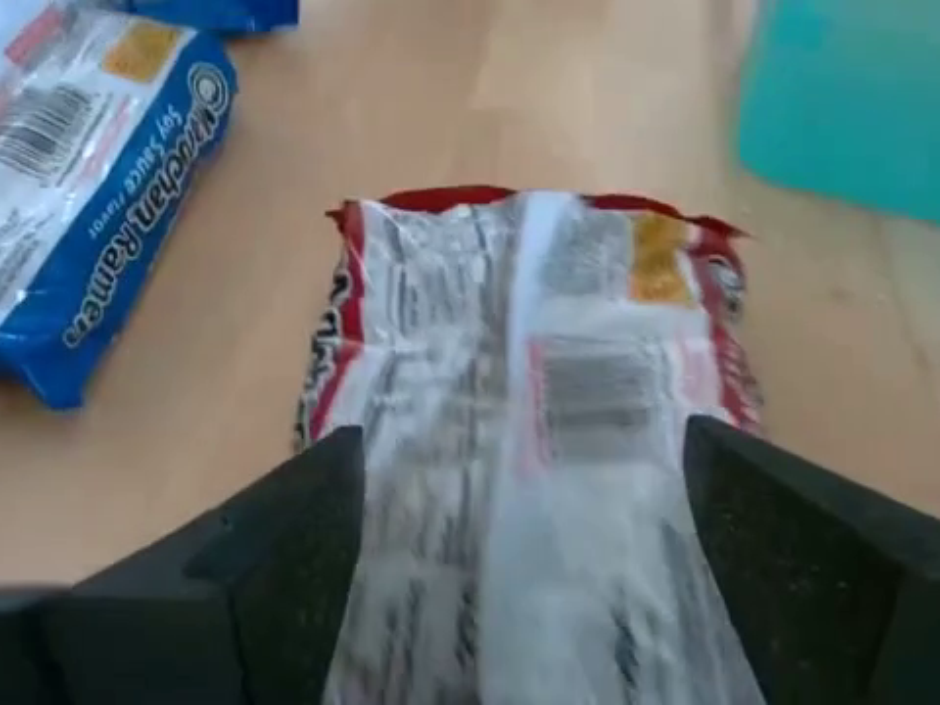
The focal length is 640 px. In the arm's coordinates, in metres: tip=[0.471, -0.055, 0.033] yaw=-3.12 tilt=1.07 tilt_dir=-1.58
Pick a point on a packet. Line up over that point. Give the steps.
Packet: at (527, 431)
Spot straight below the gripper: (510, 508)
Gap right in the image ≈ 0.004 m
Gap up in the image ≈ 0.016 m
Image right, in the arm's axes = (cos(yaw), sin(yaw)) = (cos(-3.12), sin(-3.12)) = (-1.000, -0.022)
Image up, in the arm's axes = (-sin(yaw), cos(yaw)) = (0.022, -1.000)
Move = gap right × image right + gap up × image up = 0.004 × (-1.000, -0.022) + 0.016 × (0.022, -1.000) = (-0.004, -0.016) m
Target = tip + move = (0.471, -0.055) + (-0.004, -0.016) = (0.467, -0.071) m
Length of the move = √((-0.004)² + (-0.016)²) = 0.016 m
Lined up before moving (within 0.02 m)? 0.016 < 0.02, so yes
